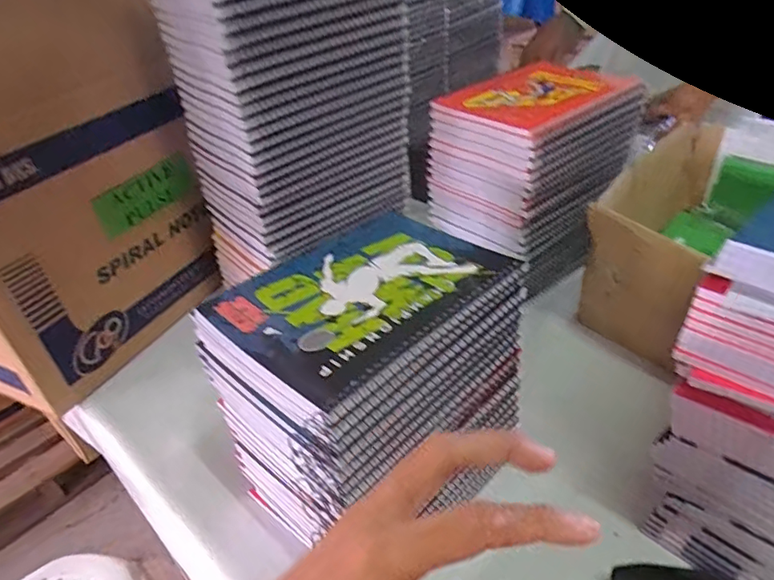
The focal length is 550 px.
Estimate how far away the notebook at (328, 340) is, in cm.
40.4
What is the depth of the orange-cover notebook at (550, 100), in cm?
60.7
